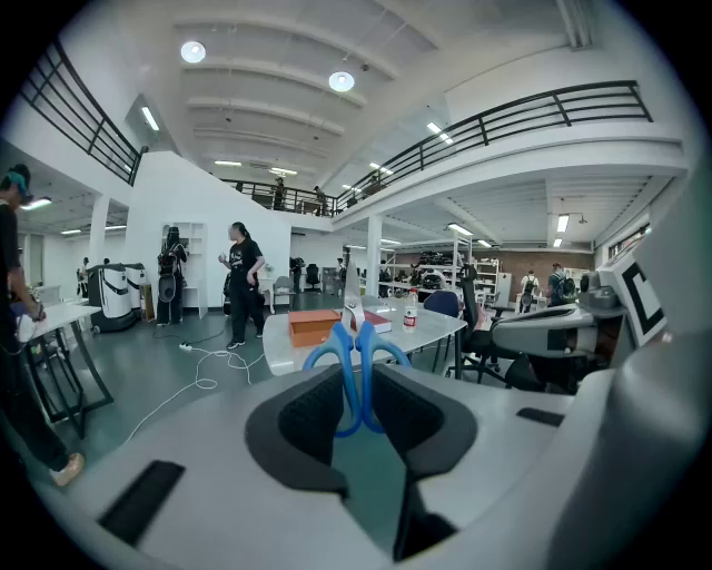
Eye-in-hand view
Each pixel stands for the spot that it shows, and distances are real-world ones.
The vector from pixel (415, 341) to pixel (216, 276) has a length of three hundred eighty-two centimetres.
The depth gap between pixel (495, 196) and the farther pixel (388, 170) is seventy-nine centimetres.
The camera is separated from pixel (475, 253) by five hundred sixty-one centimetres.
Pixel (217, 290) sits two hundred ninety centimetres from the camera.
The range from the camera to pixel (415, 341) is seventy-two centimetres.
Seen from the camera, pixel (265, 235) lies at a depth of three hundred thirty-five centimetres.
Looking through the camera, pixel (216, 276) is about two hundred eighty-six centimetres away.
